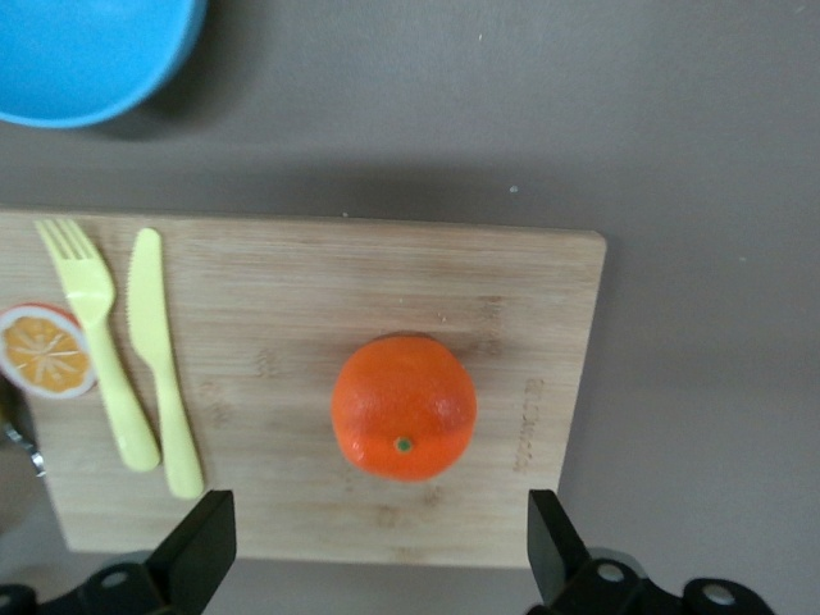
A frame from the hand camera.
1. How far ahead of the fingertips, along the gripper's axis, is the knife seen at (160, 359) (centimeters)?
11.4 centimeters
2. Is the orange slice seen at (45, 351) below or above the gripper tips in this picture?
Above
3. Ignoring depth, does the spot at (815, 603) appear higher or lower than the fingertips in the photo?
Lower
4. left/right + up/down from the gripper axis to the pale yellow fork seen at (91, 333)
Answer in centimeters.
16.4 centimeters left, then 4.2 centimeters up
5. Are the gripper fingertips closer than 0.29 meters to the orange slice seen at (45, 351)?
Yes
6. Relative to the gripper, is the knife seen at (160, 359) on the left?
Yes
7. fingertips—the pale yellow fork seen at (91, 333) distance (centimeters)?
19.9 centimeters
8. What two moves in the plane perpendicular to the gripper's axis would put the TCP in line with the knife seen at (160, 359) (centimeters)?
13.2 centimeters left, then 2.6 centimeters up
